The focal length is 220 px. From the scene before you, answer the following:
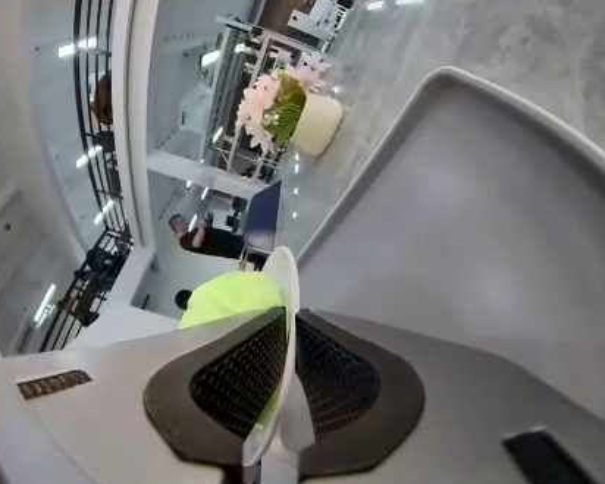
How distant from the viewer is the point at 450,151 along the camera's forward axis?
0.502 ft

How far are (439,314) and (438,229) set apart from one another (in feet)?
0.204

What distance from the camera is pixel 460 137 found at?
0.468ft

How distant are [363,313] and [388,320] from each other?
0.040 m

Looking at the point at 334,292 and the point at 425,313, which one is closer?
the point at 425,313

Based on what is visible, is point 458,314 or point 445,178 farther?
point 445,178

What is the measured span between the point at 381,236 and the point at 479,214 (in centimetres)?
11.1

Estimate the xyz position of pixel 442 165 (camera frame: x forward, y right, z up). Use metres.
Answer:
(0.160, 0.117, 0.060)

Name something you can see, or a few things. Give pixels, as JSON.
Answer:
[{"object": "cabbage", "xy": [234, 297]}, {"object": "tray", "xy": [554, 250]}]

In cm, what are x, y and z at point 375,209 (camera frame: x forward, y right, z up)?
(24.7, 8.4, 3.6)

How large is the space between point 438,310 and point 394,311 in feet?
0.154

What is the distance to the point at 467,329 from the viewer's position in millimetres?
115

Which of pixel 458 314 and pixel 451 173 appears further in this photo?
pixel 451 173

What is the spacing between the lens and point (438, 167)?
0.164 m

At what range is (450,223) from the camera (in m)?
0.146

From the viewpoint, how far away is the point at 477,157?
12.7 centimetres

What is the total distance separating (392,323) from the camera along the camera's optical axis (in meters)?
0.182

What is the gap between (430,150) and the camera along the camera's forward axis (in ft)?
0.571
